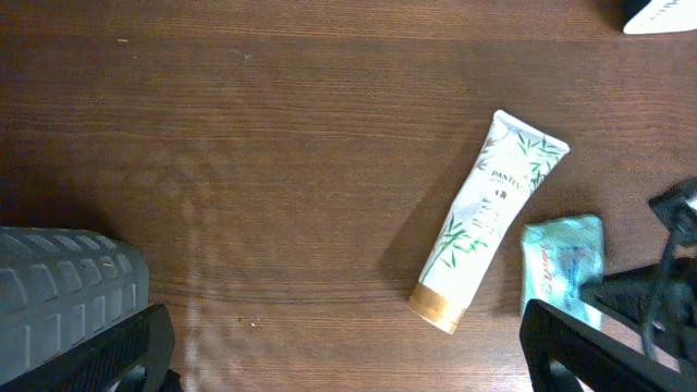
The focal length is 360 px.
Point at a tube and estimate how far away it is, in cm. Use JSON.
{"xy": [521, 152], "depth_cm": 33.4}
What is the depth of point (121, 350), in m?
0.077
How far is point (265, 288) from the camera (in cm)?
35.1
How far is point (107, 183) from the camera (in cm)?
35.4
